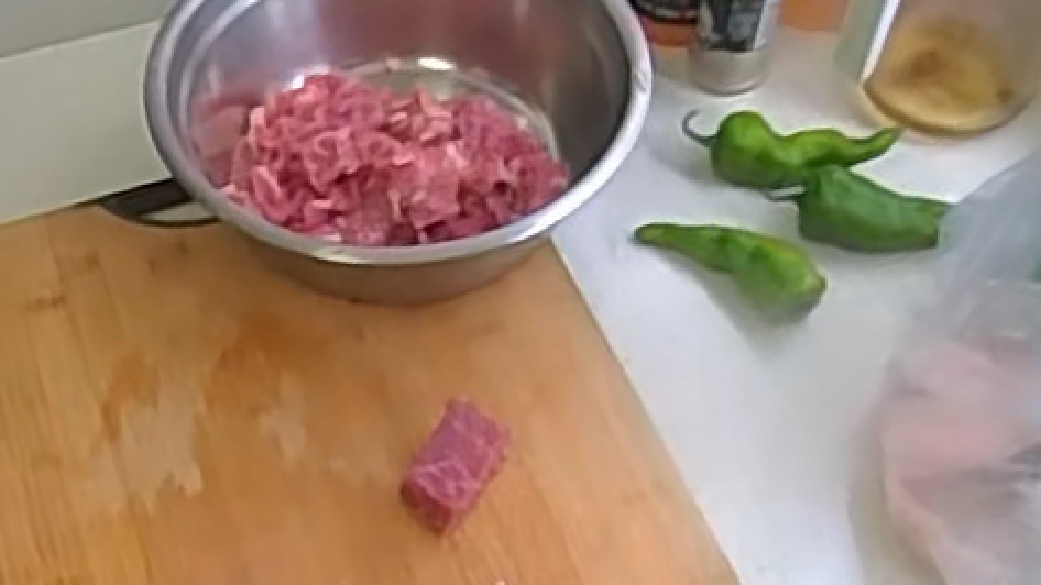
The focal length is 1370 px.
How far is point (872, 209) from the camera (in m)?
0.622
